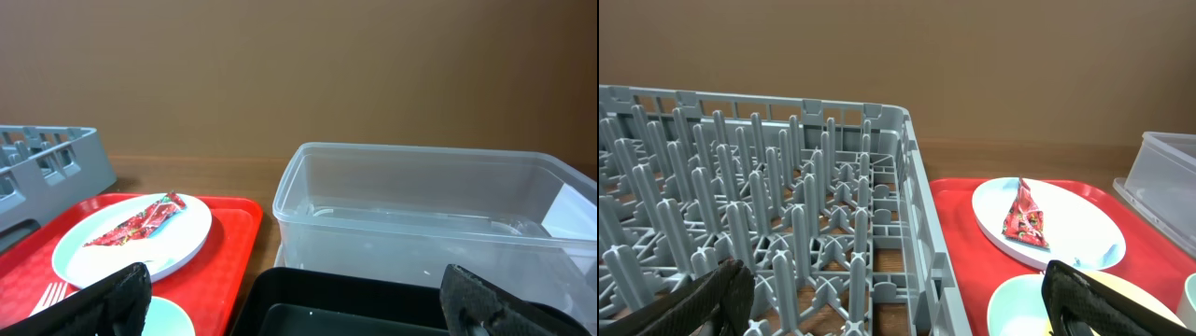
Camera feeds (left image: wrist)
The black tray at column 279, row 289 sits 8.7 inches from the gripper's fingertips.
